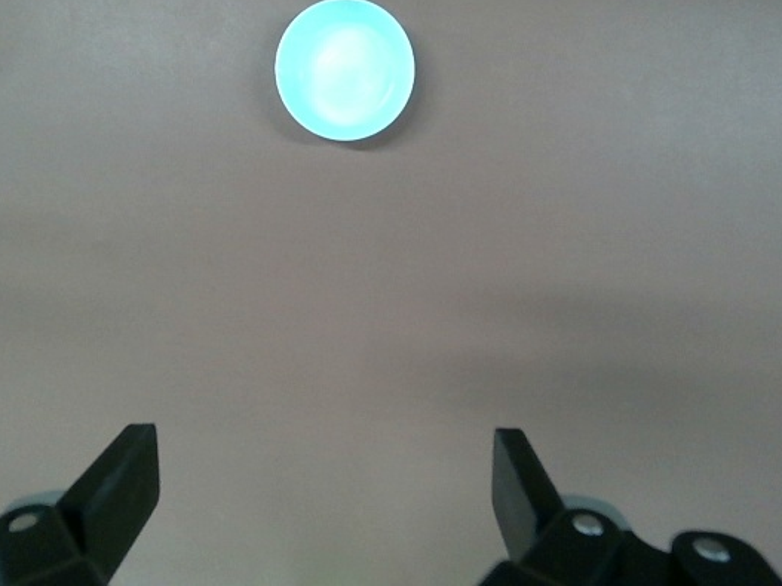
The blue bowl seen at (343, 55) lies roughly 42 centimeters from the fingertips.
